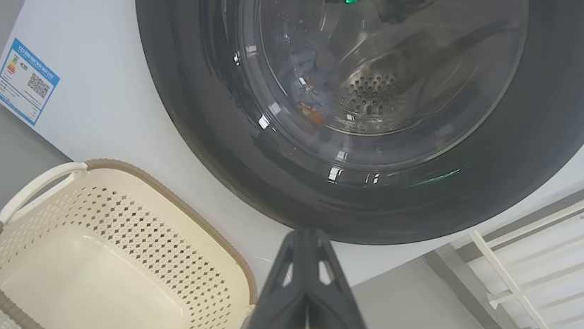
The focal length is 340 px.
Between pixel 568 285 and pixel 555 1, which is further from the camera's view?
pixel 568 285

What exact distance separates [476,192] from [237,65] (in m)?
0.32

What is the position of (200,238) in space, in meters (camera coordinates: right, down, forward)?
(-0.134, 0.110, 0.507)

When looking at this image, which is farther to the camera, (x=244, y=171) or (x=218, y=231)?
(x=218, y=231)

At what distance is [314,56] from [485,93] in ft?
0.65

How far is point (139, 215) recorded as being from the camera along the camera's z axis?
503 mm

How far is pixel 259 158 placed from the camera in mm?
435

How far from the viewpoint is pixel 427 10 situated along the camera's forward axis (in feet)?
1.20

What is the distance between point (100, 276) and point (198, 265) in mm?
137

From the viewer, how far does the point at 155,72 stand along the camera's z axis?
40.2 cm

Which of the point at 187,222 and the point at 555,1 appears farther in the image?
the point at 187,222

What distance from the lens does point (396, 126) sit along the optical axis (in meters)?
0.43

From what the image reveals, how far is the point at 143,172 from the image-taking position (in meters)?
0.47

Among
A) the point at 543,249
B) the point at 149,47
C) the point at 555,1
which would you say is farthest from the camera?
the point at 543,249

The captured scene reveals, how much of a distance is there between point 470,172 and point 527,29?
0.502ft

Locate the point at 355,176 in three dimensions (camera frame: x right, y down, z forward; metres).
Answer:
(0.084, 0.016, 0.443)

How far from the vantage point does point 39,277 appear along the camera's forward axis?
0.44m

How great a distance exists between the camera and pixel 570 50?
1.013 feet

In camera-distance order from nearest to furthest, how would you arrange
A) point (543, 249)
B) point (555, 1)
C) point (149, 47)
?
point (555, 1), point (149, 47), point (543, 249)

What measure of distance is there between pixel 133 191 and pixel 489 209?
460 mm

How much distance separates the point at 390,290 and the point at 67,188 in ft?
3.32

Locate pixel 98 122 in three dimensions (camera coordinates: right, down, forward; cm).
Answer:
(-26.3, -5.6, 49.1)

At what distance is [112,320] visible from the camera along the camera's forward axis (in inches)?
18.36
